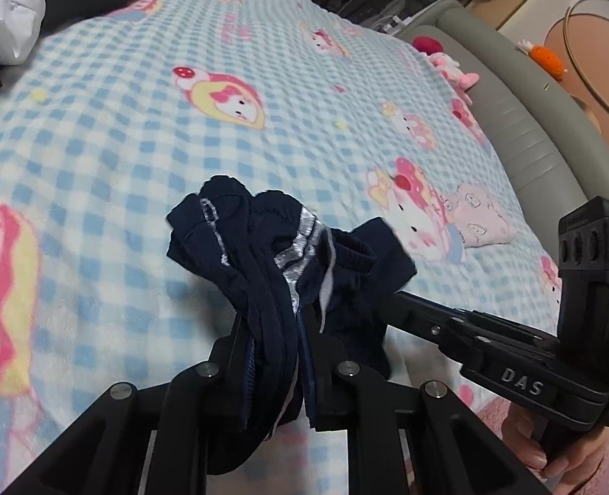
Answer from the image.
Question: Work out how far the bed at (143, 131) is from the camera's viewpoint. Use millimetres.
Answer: 203 millimetres.

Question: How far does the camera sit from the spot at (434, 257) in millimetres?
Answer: 363 millimetres.

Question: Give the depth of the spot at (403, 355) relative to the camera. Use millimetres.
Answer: 246 millimetres.

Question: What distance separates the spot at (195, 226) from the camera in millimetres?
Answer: 112 millimetres.

